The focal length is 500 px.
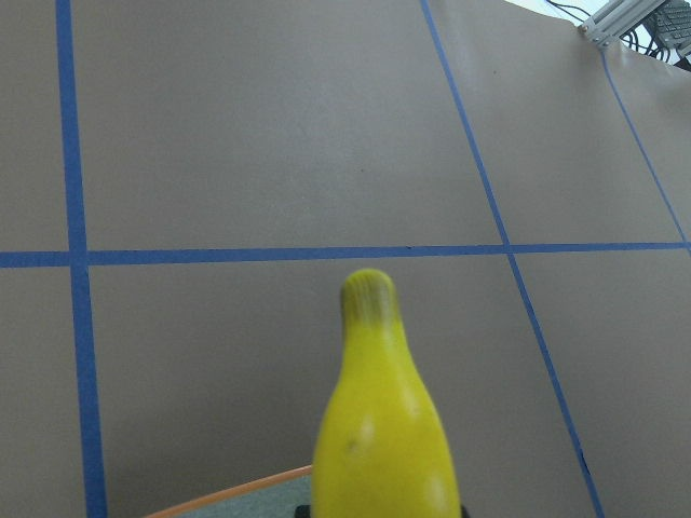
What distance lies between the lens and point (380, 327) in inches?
7.57

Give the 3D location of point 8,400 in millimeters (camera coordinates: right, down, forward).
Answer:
(-181, 75, 267)

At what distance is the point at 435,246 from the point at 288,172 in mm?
156

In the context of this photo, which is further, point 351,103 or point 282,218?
point 351,103

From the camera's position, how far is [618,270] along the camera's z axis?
618 mm

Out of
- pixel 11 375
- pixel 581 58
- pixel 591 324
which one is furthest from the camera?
pixel 581 58

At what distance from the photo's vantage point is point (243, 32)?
454 mm

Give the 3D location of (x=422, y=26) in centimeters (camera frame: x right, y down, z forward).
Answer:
(9.3, -28.4, 60.6)

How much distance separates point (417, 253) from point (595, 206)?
327mm

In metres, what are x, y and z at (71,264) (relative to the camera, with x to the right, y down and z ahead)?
(-0.169, 0.002, 0.309)

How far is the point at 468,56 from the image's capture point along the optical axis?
24.85 inches

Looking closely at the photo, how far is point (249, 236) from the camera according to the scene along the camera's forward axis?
14.90 inches

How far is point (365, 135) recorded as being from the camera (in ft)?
1.59

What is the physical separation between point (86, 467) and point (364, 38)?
0.47 meters

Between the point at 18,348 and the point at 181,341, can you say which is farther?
the point at 181,341

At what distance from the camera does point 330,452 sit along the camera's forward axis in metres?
0.15

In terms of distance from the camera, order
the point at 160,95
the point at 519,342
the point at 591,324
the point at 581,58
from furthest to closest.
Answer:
1. the point at 581,58
2. the point at 591,324
3. the point at 519,342
4. the point at 160,95

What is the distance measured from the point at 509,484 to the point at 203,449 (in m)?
0.25

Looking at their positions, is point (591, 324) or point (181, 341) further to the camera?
point (591, 324)

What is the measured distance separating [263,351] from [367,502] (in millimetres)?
225

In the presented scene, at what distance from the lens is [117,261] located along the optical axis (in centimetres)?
32.3

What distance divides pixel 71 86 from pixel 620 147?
0.73 metres

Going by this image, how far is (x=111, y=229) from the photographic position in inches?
12.96
